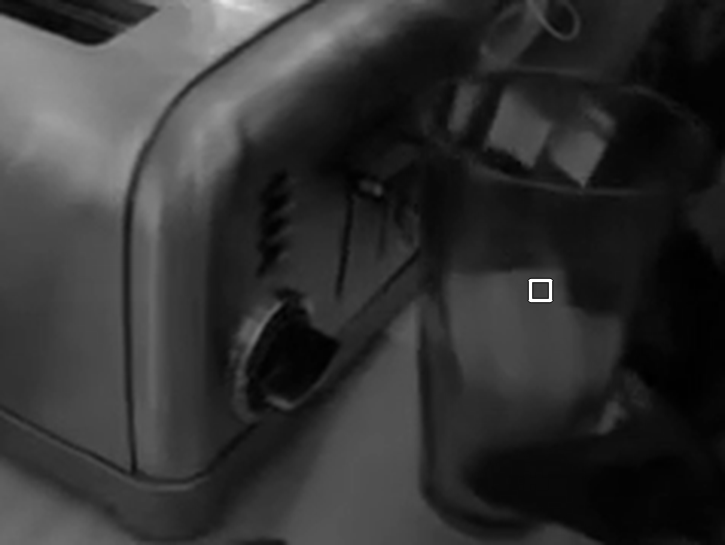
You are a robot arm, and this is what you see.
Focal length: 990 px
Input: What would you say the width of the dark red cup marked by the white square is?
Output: 0.072 metres wide.
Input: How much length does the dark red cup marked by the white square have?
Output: It's 0.164 metres long.
